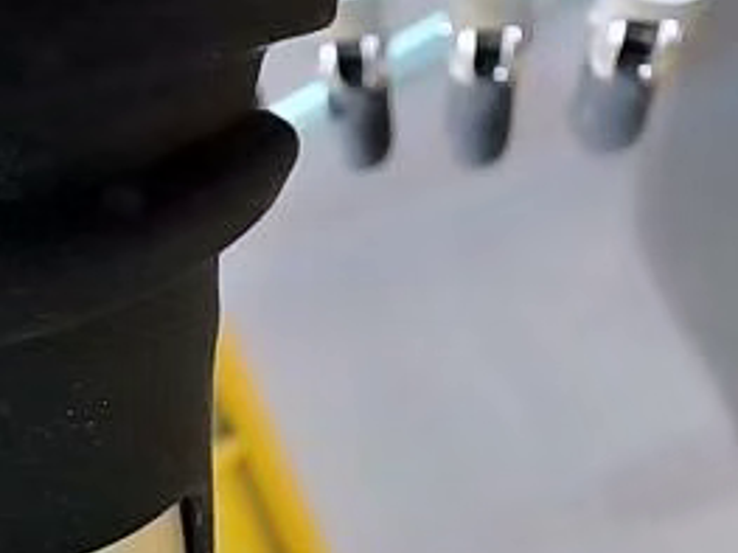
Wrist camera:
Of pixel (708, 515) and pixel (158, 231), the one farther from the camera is pixel (708, 515).
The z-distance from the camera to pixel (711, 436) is 627 millimeters.
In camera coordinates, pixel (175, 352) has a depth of 70 millimeters.
